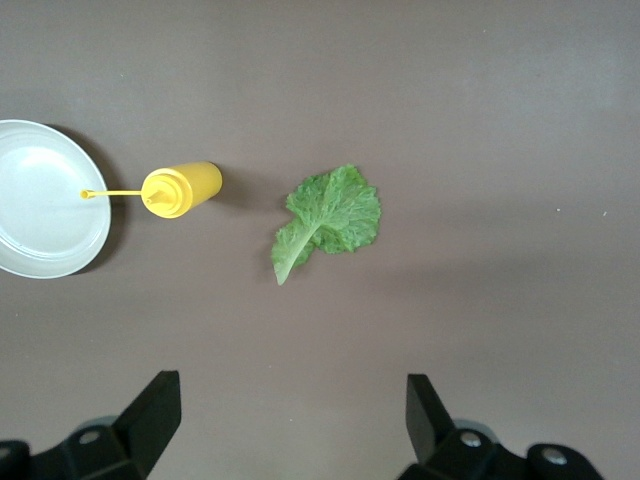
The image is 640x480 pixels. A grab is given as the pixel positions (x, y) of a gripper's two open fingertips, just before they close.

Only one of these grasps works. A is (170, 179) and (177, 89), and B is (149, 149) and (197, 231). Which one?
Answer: B

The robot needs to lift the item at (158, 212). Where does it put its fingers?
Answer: [[159, 157], [186, 223]]

